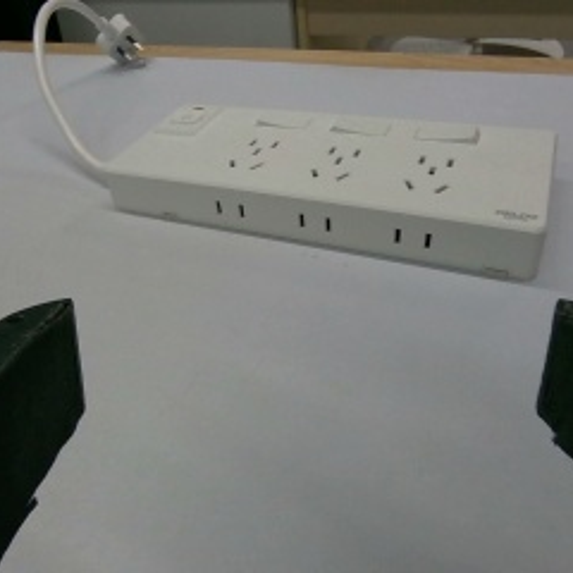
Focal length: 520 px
**Question:** What depth does the camera see the white plastic power strip at? Measure in mm.
**Answer:** 221 mm

**Question:** Tell me how long the white plastic power strip is, end to end. Measure in mm.
**Answer:** 209 mm

